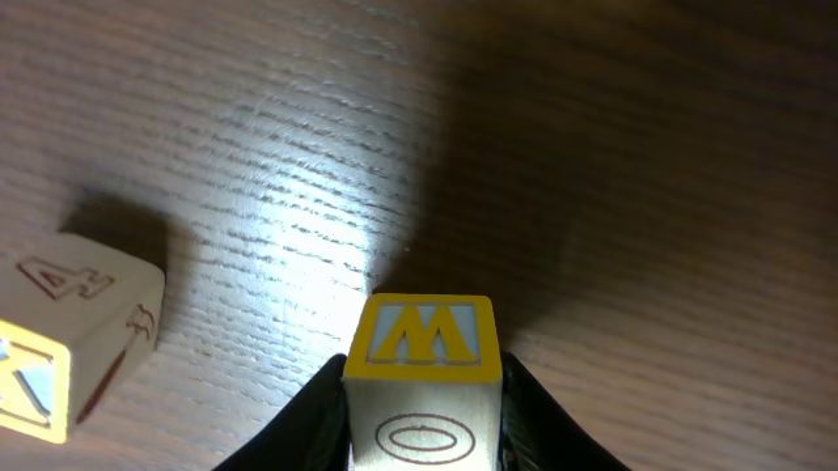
To set a block down between the plain whitish block at (80,289) and the yellow block at (426,335) in the image, which side of the yellow block at (426,335) should it go on, right or left?
Answer: Left.
Which way, right or left, should the plain whitish block at (80,289) be pushed, as seen from the camera, to bring it to the middle of the picture?
Answer: Right.
